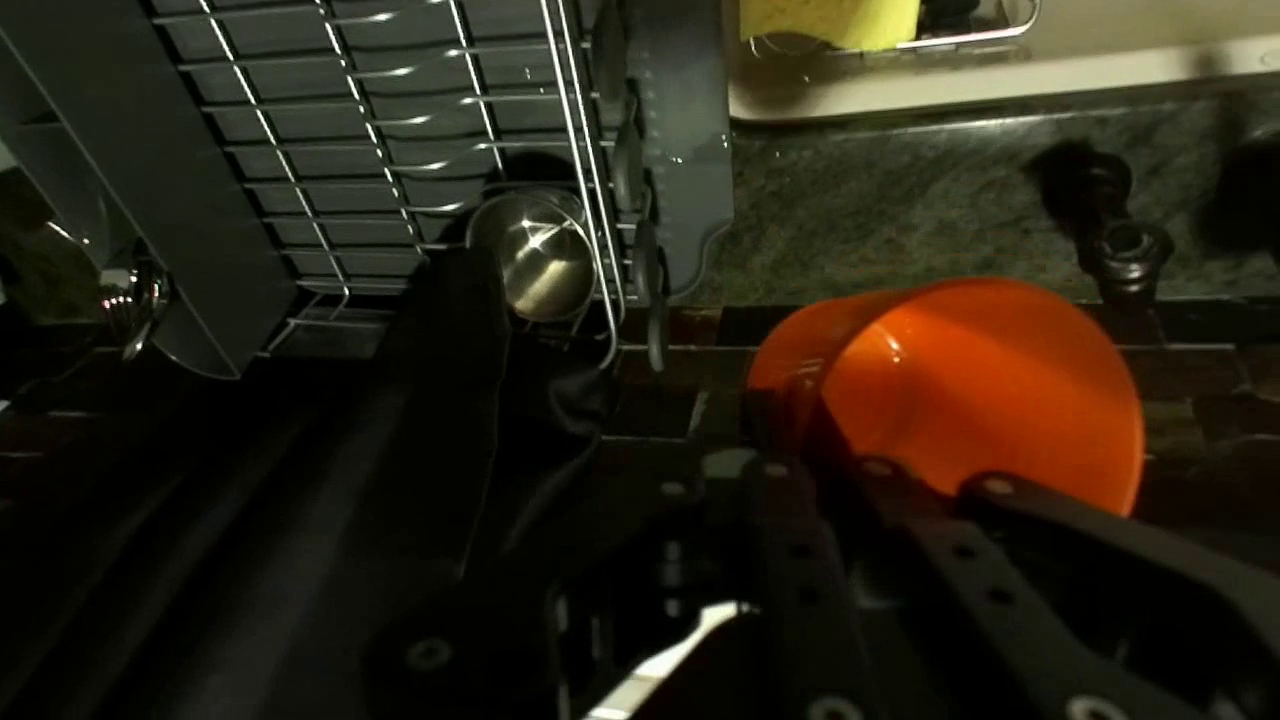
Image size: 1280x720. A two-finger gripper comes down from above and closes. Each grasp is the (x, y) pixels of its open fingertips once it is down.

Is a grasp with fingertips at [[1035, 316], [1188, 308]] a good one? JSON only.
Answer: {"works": false, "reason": "misses"}

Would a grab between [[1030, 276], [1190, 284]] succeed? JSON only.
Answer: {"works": true}

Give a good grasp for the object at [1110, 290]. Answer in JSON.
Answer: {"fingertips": [[1054, 255], [1176, 253]]}

